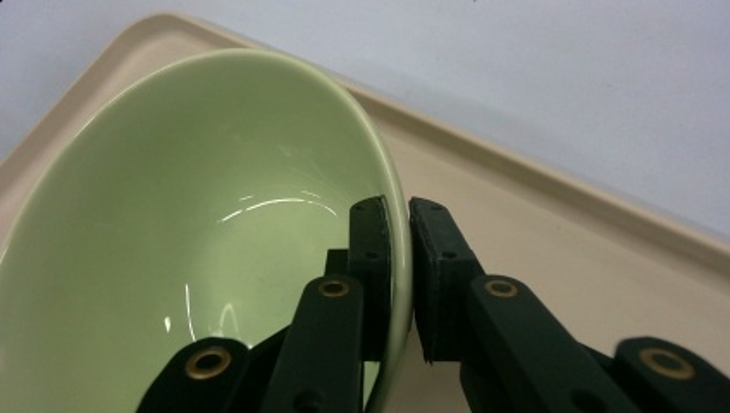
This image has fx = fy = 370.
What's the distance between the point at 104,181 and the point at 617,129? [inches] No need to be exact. 7 inches
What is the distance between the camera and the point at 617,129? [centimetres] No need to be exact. 13 centimetres
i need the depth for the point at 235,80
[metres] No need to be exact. 0.12 metres
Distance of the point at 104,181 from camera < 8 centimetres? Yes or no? no
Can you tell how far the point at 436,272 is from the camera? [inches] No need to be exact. 3 inches
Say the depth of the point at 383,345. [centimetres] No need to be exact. 8 centimetres
